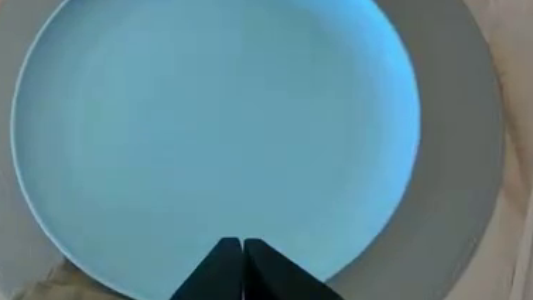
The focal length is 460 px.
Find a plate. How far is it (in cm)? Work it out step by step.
Location: (217, 115)
Edges: (13, 146), (414, 85)
Span in the image = sqrt((414 - 13)^2 + (146 - 85)^2) = 406 px
Actual span: about 27.0 cm
Depth = focal length * actual span / span in the image = 460 * 27.0 / 406 = 30.6 cm
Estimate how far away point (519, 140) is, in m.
0.296
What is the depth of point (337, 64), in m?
0.315
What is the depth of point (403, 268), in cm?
27.8
